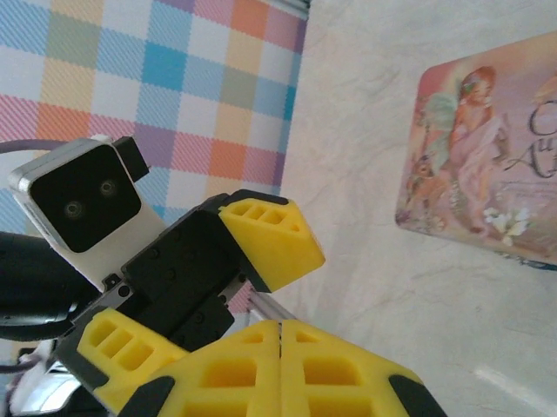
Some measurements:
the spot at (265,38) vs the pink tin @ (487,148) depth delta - 535mm
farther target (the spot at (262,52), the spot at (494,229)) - The spot at (262,52)
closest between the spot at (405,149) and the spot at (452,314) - The spot at (452,314)
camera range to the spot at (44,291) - 209mm
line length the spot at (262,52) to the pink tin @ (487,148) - 669mm
